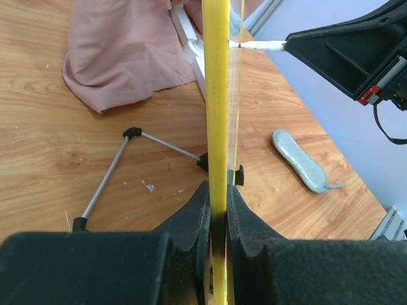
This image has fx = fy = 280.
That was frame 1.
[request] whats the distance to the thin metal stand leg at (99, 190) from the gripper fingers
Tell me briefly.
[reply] It measures 0.174 m.
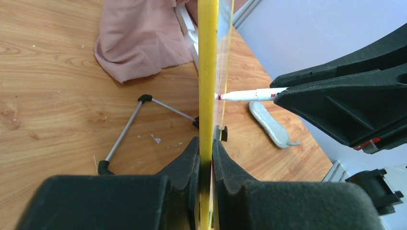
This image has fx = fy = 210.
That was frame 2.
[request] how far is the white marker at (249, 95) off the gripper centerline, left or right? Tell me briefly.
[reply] My estimate is 0.033 m right.
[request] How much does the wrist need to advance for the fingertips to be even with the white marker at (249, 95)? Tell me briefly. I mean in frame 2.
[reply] Looks like 0.036 m.
